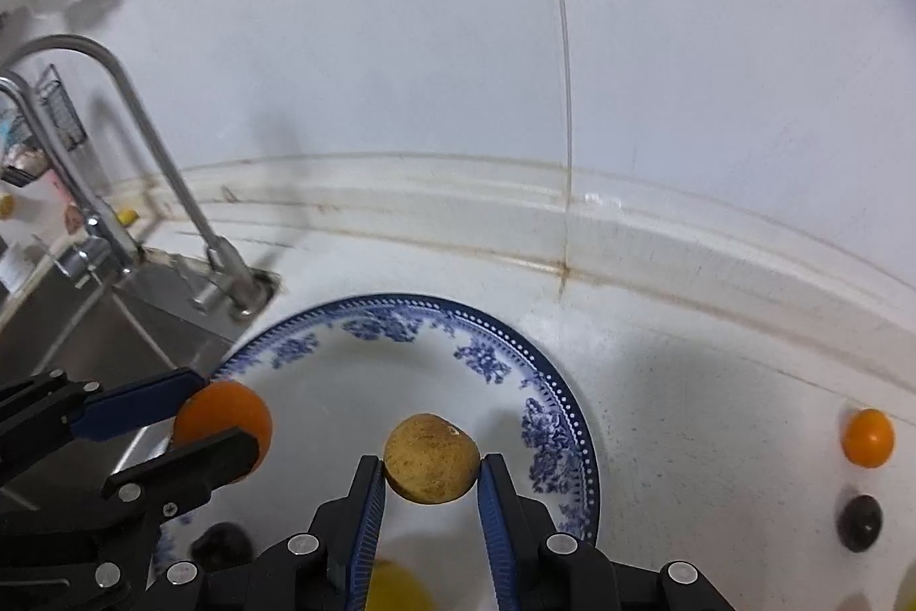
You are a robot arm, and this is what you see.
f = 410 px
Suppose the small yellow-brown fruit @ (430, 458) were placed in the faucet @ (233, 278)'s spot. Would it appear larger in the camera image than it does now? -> no
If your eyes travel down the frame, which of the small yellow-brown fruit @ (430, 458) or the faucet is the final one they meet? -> the small yellow-brown fruit
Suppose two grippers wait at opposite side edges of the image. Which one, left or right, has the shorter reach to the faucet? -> left
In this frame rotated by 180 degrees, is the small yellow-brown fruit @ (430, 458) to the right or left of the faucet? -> left
